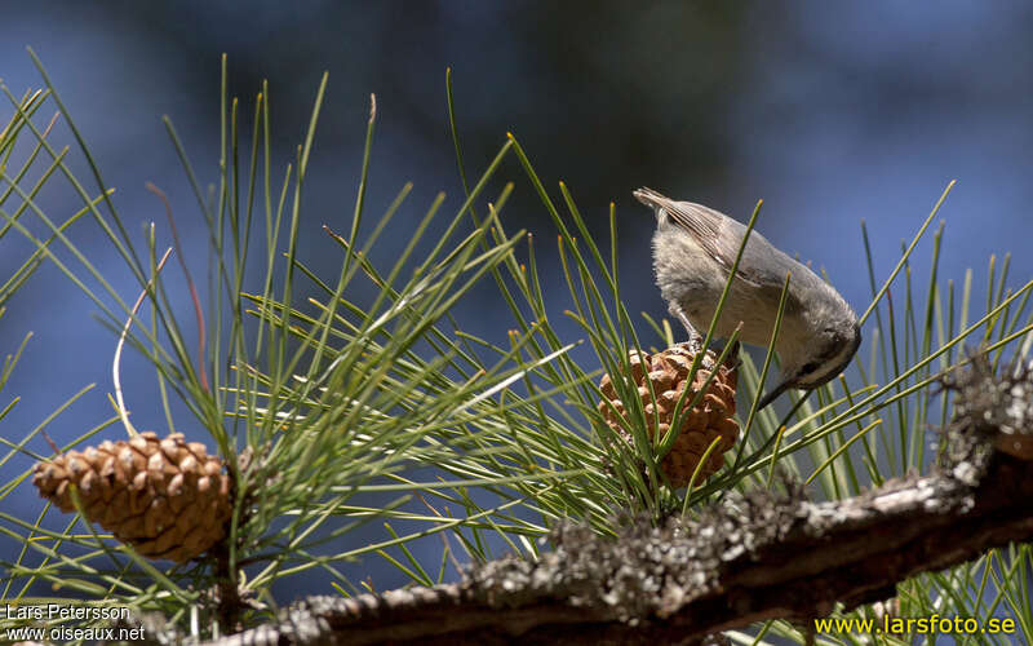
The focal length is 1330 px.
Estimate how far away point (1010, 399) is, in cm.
28.8
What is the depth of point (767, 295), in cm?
50.8
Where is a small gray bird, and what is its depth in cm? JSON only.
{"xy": [750, 292], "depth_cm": 50.9}
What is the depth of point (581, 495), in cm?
35.3
